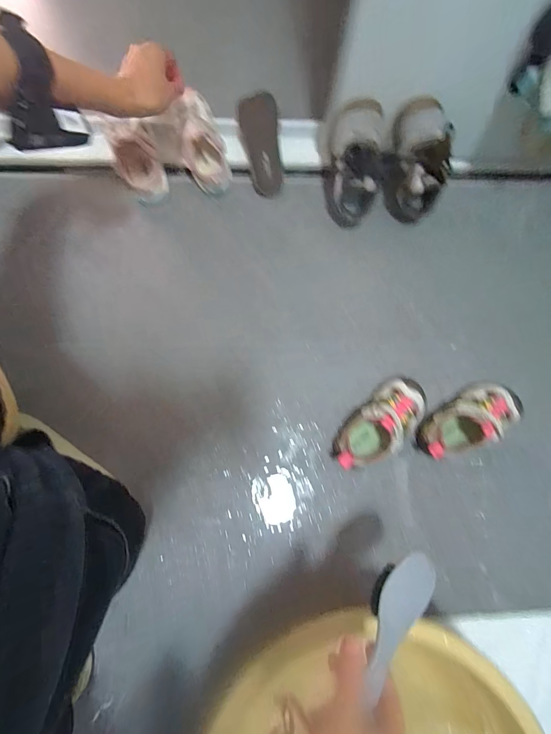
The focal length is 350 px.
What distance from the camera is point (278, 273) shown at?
0.586 meters

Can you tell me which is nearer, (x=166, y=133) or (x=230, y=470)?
(x=230, y=470)

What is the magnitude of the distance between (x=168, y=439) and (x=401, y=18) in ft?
2.287

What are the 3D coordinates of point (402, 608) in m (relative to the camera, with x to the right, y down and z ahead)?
(0.118, 0.224, 0.326)

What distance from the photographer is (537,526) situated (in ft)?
1.591

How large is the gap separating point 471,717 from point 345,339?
1.547ft

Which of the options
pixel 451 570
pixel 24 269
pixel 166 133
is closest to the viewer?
pixel 451 570

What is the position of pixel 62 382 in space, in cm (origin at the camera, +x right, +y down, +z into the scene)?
(-31.2, 2.3, 51.6)

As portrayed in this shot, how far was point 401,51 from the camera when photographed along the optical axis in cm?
54.3

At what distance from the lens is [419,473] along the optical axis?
1.711ft

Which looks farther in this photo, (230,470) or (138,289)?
(138,289)

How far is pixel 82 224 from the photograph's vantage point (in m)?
0.584

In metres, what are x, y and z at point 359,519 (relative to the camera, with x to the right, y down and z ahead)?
(0.119, 0.216, 0.497)

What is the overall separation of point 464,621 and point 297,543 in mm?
242

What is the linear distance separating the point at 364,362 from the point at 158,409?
0.320 meters

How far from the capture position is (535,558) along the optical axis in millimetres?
476

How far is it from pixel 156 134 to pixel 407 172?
423 millimetres

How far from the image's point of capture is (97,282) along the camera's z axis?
56.0cm

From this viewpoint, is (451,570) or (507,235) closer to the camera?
(451,570)

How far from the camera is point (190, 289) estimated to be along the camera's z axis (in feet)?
1.882

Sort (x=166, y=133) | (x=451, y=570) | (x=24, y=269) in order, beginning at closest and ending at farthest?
(x=451, y=570), (x=24, y=269), (x=166, y=133)

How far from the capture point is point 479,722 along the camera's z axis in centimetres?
37.7

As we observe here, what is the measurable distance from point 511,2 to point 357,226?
33.0cm
